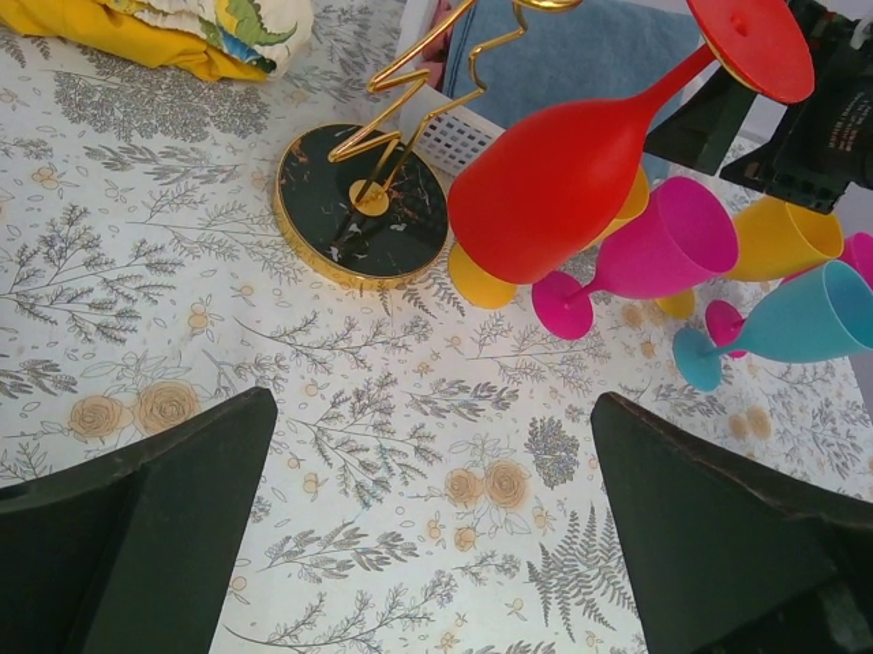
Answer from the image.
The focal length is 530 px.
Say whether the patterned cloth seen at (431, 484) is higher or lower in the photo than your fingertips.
Lower.
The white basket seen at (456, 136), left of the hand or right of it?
Right.
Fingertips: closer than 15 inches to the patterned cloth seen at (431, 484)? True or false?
True.
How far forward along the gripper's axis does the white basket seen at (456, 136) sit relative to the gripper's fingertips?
33.3 centimetres.
